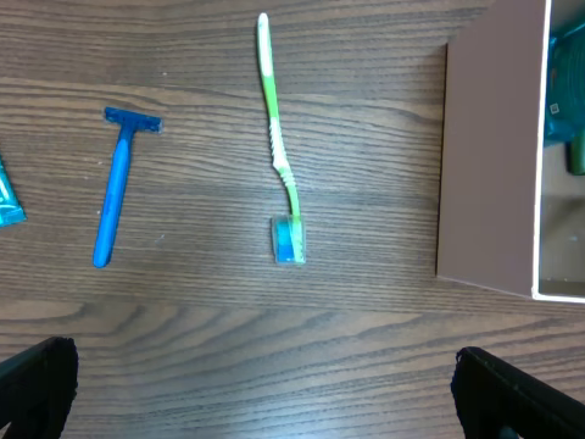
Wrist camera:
Q1. Swinging the camera left or right would put the blue razor @ <135, 122> closer to the centre of view. Which is it?
1: left
2: right
A1. 1

Q2. If someone accidentally deleted half the image and the blue razor @ <135, 122> vanished, which half went, left or right?
1: left
2: right
A2. 1

Q3. A scanner reads this picture one horizontal line at a time, beginning with the top line. Which of the blue razor @ <135, 122> or the green toothbrush @ <288, 223> does it reach first?
1: the blue razor
2: the green toothbrush
A3. 1

